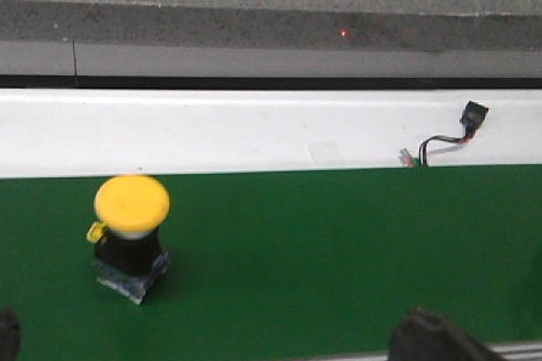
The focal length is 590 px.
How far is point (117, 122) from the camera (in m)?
0.544
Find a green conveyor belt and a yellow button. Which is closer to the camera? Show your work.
Green conveyor belt: at (301, 265), depth ≈ 38.1 cm
Yellow button: at (131, 202), depth ≈ 29.8 cm
Compare the depths: 29.8 < 38.1
Closer: yellow button
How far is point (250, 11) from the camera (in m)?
0.517
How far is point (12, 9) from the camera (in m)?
0.489
